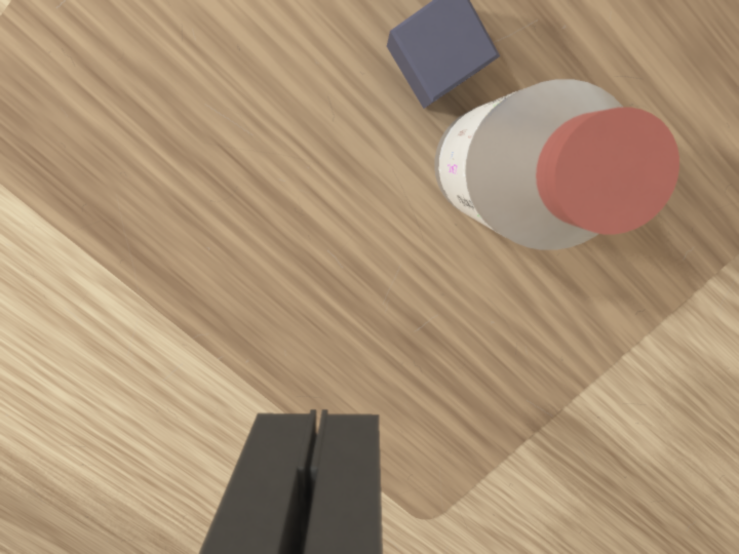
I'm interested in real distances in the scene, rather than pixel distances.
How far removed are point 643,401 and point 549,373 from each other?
0.187 feet

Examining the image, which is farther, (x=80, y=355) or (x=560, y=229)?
(x=80, y=355)

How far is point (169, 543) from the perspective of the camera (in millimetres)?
288

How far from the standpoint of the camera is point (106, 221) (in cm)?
23.9

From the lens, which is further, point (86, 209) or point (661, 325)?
point (661, 325)

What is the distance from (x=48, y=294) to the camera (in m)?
0.25

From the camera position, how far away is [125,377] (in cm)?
26.1

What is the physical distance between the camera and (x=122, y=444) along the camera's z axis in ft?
0.89

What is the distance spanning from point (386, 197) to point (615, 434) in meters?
0.19

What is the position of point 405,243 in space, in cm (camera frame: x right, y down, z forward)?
(1.8, -1.7, 24.4)

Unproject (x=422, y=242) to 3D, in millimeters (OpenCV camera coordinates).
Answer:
(27, -17, 244)

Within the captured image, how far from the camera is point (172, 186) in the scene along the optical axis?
236 millimetres

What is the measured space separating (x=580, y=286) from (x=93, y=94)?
0.835ft

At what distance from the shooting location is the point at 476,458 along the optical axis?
0.28 meters

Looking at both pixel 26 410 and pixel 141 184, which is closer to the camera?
pixel 141 184

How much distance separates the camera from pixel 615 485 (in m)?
0.28

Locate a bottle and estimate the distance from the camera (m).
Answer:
(557, 164), 0.116 m

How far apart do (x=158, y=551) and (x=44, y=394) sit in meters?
0.12

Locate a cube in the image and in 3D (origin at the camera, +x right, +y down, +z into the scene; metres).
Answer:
[440,47], at (0.028, -0.091, 0.193)
